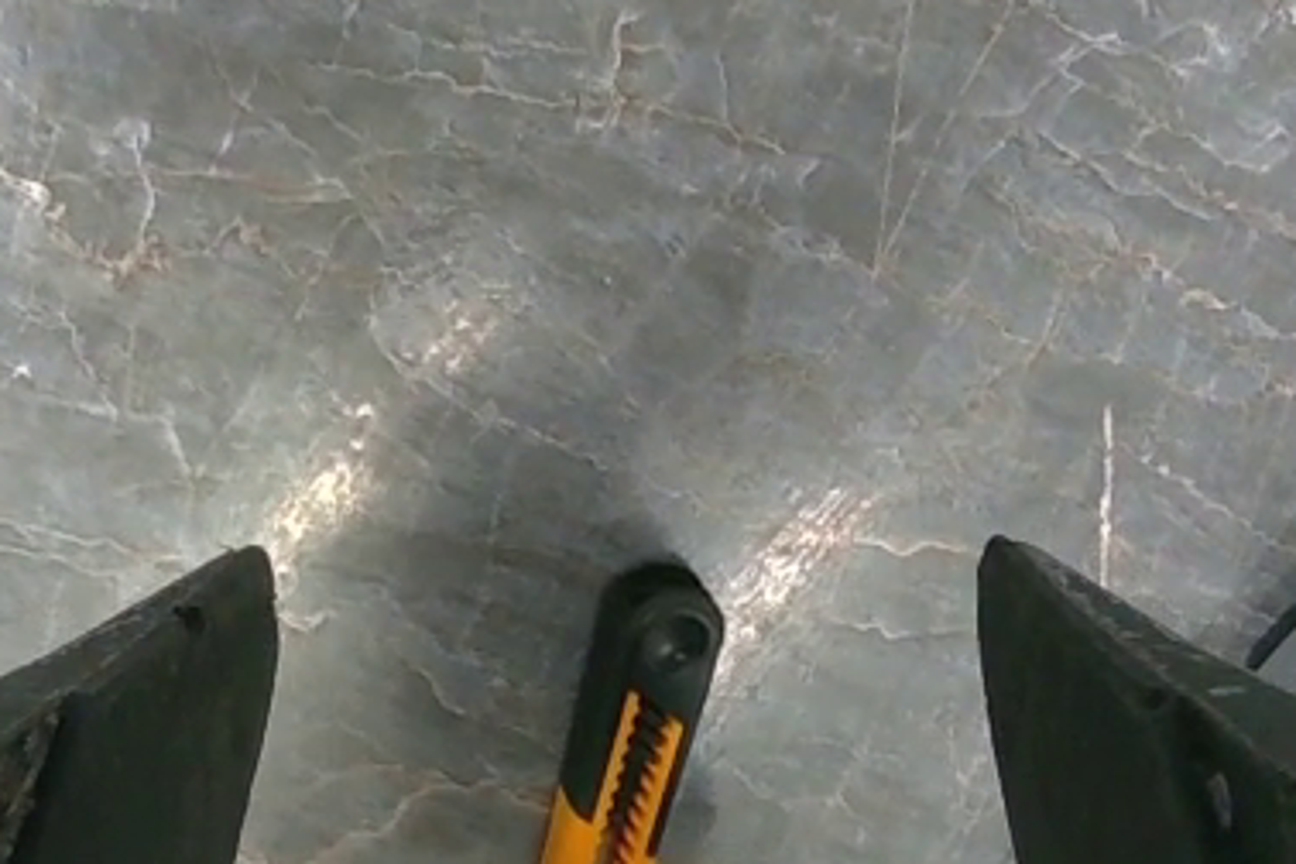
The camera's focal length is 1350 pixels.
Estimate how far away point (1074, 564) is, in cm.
33.0
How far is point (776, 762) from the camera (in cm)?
32.3
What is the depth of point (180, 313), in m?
0.237
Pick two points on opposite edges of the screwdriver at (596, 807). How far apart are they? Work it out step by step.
Physical size ~ 2.5 cm
Opposite edges: (556, 796), (662, 827)
Apparent size = sqrt((662 - 556)**2 + (827 - 796)**2) = 110 px
